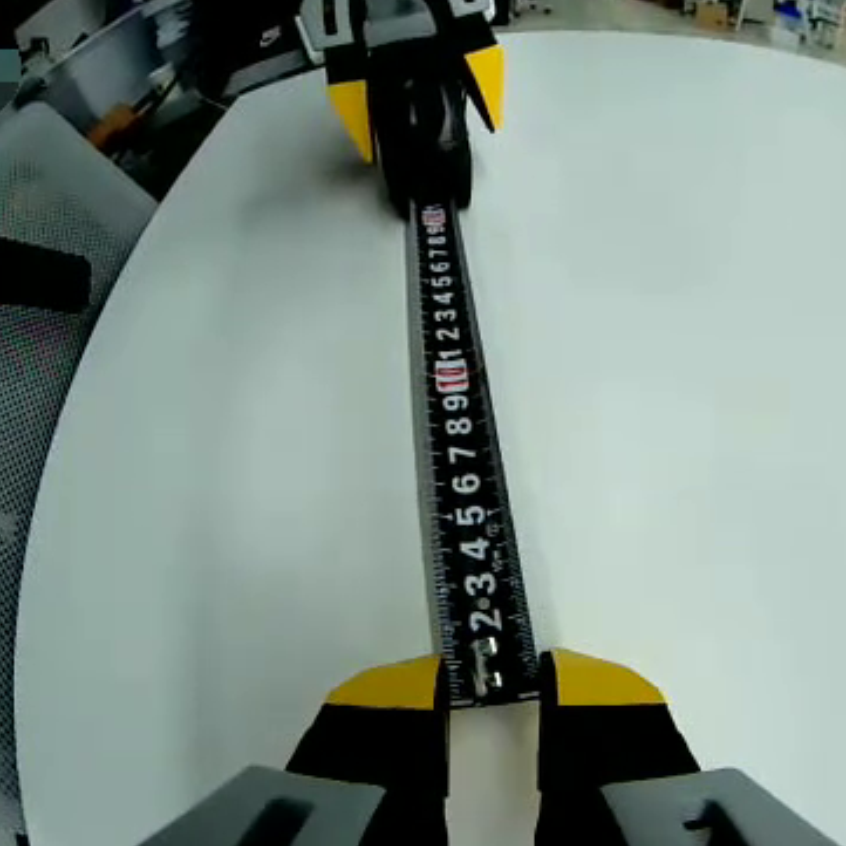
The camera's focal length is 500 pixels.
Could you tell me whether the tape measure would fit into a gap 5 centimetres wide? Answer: Yes.
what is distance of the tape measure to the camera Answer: 11.7 centimetres.
